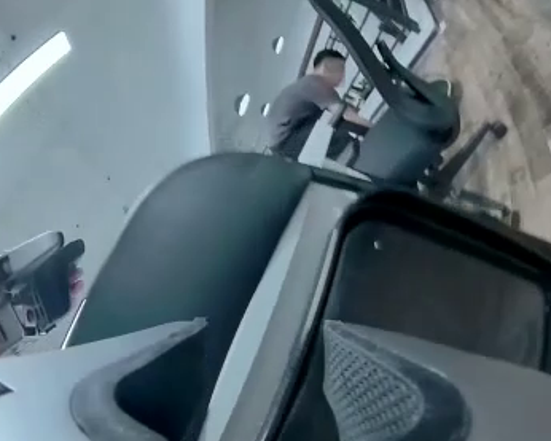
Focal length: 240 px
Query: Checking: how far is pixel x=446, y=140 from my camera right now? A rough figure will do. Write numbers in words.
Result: Sixty-six centimetres
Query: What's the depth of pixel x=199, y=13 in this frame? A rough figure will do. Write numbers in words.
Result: One hundred ninety-six centimetres
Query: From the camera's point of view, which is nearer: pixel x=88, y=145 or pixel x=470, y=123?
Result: Pixel x=470, y=123
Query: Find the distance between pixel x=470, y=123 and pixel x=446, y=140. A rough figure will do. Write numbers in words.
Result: Sixty centimetres
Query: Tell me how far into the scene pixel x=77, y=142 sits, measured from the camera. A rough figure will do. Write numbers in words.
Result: Two hundred sixty-seven centimetres
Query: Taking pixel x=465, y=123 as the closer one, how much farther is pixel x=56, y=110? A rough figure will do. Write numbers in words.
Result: One hundred seven centimetres
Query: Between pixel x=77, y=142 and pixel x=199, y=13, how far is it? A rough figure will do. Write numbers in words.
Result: Two hundred forty-one centimetres
